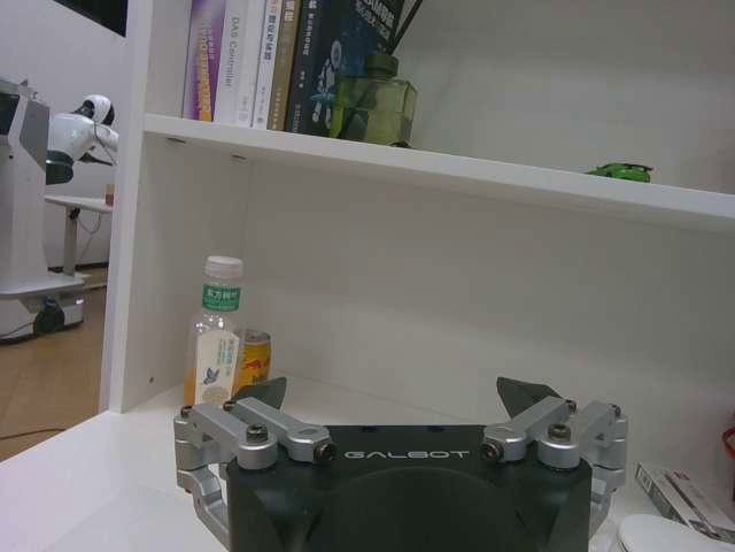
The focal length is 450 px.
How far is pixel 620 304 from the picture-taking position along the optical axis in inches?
23.65

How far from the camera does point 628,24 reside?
560mm

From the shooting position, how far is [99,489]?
40.9 cm

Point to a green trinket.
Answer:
(620, 173)

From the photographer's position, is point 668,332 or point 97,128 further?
point 97,128

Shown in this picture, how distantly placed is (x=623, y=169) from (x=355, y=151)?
0.254m

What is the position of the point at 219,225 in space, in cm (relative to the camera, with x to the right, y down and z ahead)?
(-21.5, -7.9, 65.3)

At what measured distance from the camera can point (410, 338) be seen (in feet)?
2.225

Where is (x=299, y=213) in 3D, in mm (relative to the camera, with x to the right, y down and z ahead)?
(-107, -104, 697)

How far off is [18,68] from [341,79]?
408.3 centimetres

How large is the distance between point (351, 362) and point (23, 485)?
420mm

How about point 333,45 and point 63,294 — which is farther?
point 63,294

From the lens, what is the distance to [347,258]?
2.254 feet

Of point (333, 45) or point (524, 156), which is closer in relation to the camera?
point (333, 45)

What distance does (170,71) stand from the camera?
1.639ft

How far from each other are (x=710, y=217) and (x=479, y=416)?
39.8 centimetres

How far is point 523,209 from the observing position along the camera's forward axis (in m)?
0.616

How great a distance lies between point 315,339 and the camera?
0.717m
